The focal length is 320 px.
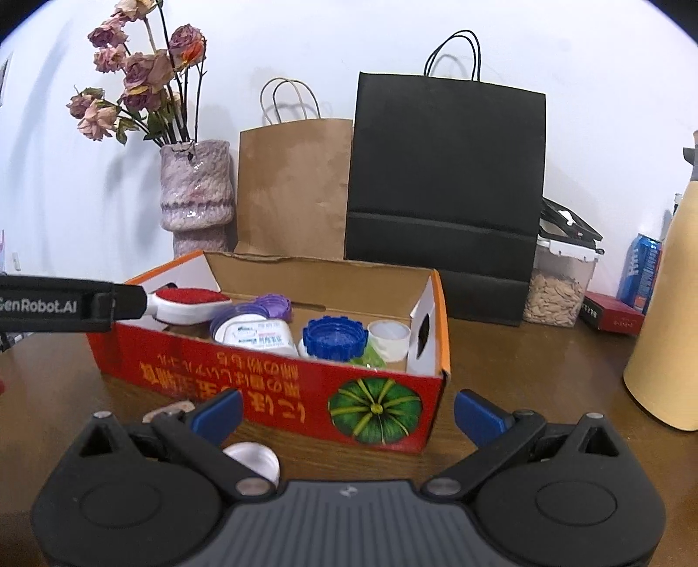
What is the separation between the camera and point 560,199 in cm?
43.5

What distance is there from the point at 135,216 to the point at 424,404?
76.4 cm

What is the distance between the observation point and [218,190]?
472 millimetres

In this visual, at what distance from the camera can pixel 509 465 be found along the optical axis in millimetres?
66

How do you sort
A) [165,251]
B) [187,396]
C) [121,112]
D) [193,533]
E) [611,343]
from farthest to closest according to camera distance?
[165,251] > [121,112] > [611,343] > [187,396] > [193,533]

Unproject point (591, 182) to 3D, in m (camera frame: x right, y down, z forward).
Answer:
(0.412, -0.226, 0.406)

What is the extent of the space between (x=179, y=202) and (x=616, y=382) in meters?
0.659

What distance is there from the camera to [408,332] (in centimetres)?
32.7

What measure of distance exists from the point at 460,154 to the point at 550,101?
0.796ft

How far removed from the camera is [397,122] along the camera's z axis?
0.359 m

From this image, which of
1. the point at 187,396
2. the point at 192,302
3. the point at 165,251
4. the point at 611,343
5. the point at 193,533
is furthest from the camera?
the point at 165,251

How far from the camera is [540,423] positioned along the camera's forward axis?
78 mm

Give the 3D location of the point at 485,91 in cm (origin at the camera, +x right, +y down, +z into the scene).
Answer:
(17.1, -28.4, 31.4)

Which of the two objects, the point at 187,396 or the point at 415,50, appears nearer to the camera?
the point at 187,396

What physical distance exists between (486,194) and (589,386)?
26.1 cm

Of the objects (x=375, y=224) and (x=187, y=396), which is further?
(x=375, y=224)

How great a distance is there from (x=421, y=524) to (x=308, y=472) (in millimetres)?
167

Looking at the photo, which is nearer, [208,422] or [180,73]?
[208,422]

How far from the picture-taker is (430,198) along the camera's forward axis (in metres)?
0.385

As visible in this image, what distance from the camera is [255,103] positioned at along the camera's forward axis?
475 mm

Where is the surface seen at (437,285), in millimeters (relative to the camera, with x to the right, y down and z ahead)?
(88, -30, 321)

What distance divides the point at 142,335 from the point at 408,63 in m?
0.526

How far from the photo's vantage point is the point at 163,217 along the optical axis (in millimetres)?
463
